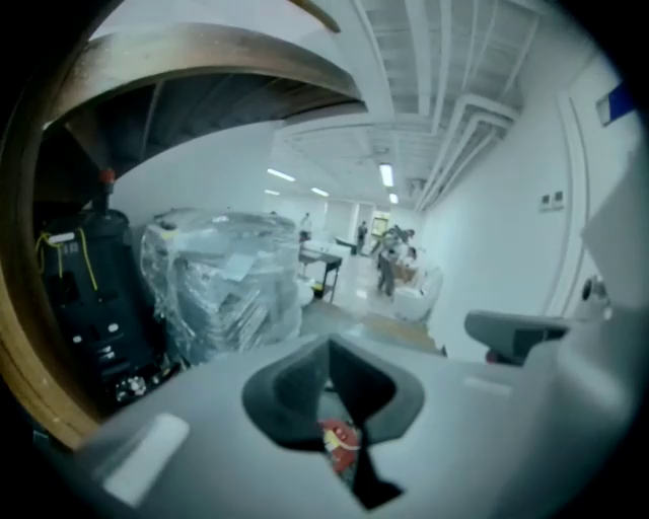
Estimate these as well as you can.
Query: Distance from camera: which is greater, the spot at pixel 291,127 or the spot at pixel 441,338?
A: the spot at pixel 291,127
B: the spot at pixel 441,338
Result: A
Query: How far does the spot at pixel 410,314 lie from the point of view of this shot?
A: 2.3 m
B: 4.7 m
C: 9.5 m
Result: A
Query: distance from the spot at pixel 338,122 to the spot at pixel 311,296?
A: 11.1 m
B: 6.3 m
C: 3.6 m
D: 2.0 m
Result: D
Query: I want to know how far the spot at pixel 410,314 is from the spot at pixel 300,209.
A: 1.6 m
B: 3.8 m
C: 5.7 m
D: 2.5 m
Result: B
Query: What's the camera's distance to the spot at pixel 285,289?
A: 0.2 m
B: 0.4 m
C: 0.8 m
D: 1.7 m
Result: C
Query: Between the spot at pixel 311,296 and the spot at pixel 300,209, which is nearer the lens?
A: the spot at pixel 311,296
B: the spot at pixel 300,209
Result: A
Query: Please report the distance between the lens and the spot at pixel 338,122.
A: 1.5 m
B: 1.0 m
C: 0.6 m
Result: A
